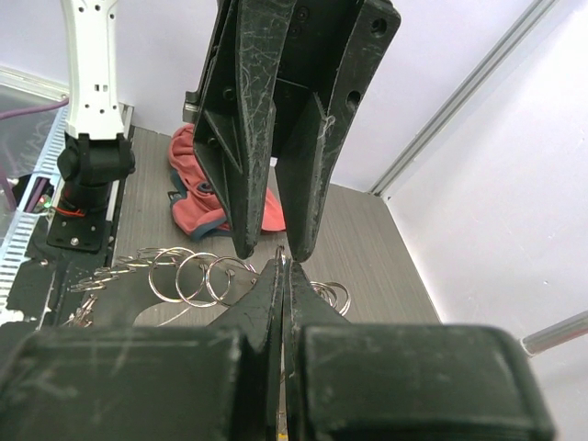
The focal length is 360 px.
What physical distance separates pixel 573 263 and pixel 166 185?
768 mm

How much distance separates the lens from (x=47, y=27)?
2.111 feet

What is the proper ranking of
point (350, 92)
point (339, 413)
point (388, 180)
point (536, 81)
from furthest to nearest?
point (388, 180) → point (536, 81) → point (350, 92) → point (339, 413)

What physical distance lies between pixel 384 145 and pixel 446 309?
1.518 feet

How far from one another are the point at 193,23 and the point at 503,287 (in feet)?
2.675

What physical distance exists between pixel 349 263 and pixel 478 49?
582 mm

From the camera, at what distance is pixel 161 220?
0.641m

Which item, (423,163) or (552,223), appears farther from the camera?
(423,163)

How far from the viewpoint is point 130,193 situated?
648 millimetres

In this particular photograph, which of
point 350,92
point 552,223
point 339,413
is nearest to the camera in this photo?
point 339,413

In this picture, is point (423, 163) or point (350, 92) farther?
point (423, 163)

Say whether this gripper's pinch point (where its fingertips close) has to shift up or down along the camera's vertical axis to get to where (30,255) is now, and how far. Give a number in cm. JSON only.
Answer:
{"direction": "down", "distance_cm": 2.5}

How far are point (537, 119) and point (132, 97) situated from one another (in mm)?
862

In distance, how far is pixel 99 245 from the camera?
544 millimetres

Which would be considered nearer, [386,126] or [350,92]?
[350,92]

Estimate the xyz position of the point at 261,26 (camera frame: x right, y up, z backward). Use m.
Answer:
(-0.011, 0.080, -0.144)

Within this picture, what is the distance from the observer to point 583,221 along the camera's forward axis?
64.3 cm

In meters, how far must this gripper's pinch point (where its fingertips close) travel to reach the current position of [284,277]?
0.029

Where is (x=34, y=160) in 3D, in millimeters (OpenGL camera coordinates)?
(-423, 107, -593)

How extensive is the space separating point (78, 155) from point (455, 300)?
80.1cm

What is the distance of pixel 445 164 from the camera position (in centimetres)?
93.4

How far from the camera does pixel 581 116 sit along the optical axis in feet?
2.225

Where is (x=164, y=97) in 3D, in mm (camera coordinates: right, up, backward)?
(-272, 278, -788)

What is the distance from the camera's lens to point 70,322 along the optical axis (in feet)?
1.491

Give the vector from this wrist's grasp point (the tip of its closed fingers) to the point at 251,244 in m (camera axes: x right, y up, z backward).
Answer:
(-0.014, 0.009, -0.007)

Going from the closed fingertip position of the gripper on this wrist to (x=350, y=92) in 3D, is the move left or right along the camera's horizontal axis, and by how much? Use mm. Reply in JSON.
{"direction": "right", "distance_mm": 31}

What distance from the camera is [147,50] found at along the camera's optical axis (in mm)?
709
